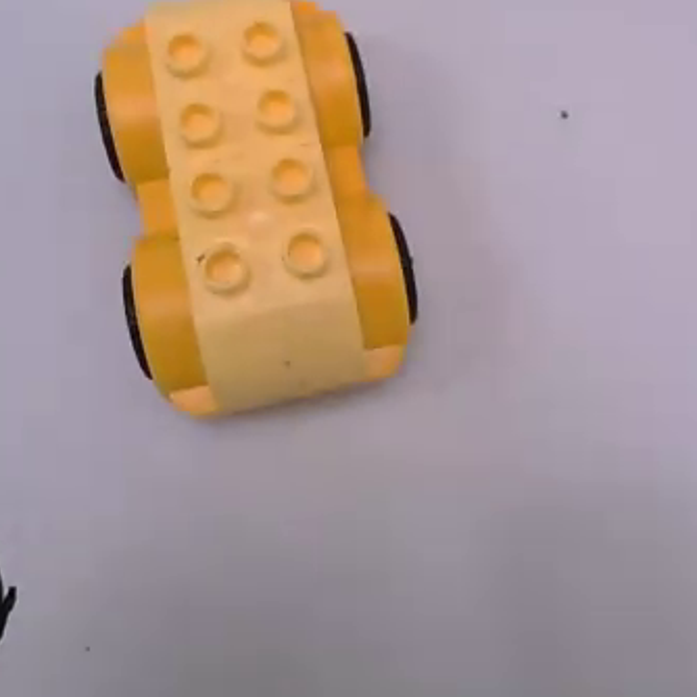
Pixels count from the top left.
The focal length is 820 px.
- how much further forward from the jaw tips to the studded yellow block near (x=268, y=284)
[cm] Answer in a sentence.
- Only counting the approach direction, the studded yellow block near (x=268, y=284) is forward of the fingertip plane by 6.9 centimetres.
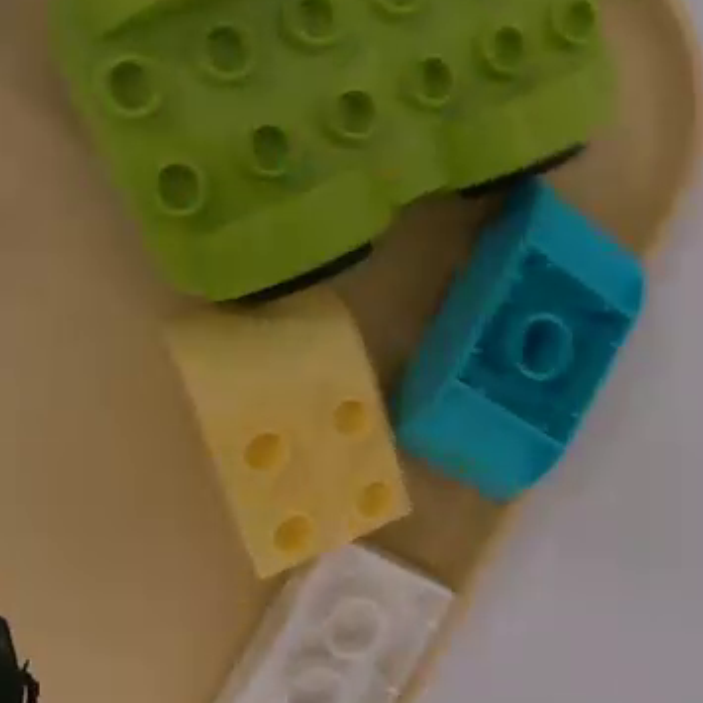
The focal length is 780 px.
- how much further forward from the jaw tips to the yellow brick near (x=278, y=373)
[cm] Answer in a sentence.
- Only counting the approach direction, the yellow brick near (x=278, y=373) is forward of the fingertip plane by 5.4 centimetres.
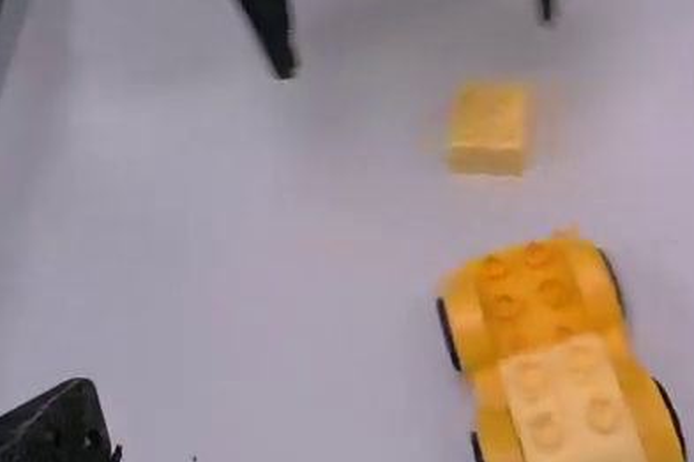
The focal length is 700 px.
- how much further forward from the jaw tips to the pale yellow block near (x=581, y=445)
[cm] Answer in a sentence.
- Only counting the approach direction, the pale yellow block near (x=581, y=445) is forward of the fingertip plane by 6.7 centimetres.
